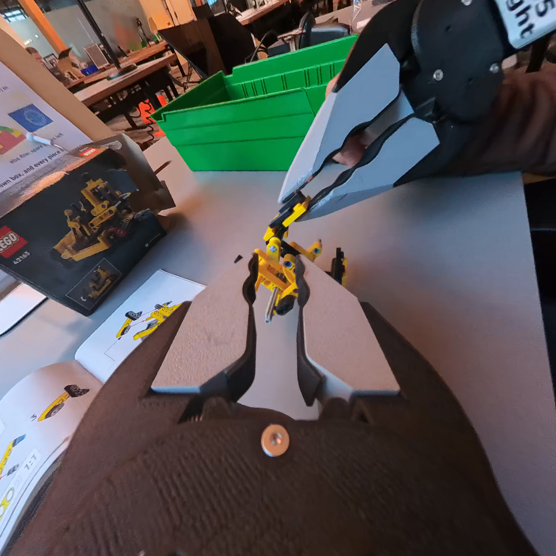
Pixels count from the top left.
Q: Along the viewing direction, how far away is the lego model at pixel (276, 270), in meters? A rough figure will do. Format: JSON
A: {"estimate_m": 0.15}
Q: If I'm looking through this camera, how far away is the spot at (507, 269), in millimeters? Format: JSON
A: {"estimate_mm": 177}
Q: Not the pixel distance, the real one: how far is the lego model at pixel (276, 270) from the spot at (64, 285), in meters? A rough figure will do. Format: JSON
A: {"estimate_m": 0.23}
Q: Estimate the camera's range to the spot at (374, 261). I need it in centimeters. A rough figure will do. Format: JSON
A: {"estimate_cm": 21}
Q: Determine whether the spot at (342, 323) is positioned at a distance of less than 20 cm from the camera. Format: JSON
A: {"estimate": true}
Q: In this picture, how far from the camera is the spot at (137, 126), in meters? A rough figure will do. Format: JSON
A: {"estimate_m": 3.46}
